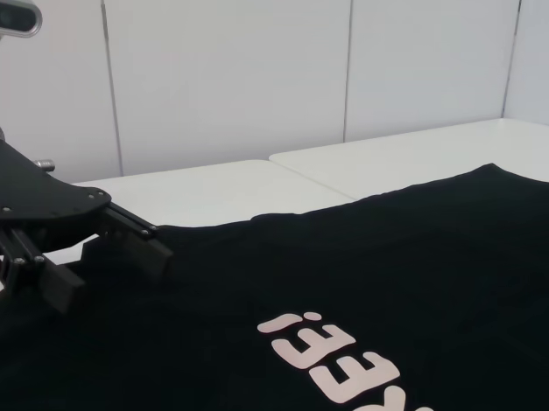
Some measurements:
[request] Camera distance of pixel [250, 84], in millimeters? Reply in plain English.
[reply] Pixel [250, 84] sits about 826 millimeters away.
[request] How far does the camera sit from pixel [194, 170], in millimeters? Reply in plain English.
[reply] Depth: 768 millimeters.
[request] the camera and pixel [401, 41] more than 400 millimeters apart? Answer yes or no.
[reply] yes
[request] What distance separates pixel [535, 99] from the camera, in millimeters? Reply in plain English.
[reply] It's 1022 millimeters away.
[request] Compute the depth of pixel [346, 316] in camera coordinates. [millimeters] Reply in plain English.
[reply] About 396 millimeters from the camera.
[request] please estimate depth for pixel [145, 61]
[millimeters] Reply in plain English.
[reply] Depth: 749 millimeters.
